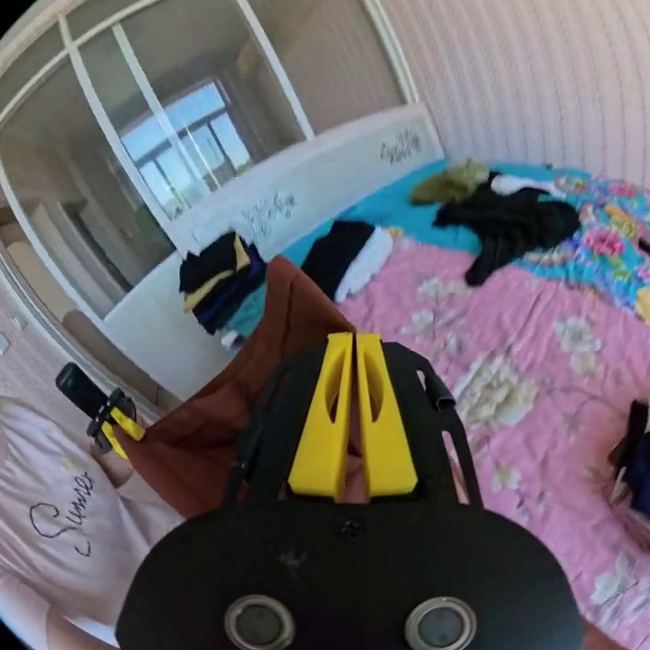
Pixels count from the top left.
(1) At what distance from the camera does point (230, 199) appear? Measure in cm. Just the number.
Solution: 109.1
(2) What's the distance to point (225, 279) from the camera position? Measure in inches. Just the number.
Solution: 30.9
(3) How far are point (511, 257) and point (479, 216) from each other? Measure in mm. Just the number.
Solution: 237
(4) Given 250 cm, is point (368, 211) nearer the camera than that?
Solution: Yes
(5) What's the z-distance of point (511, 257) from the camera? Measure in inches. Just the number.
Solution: 23.2
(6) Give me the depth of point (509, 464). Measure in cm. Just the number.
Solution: 30.8
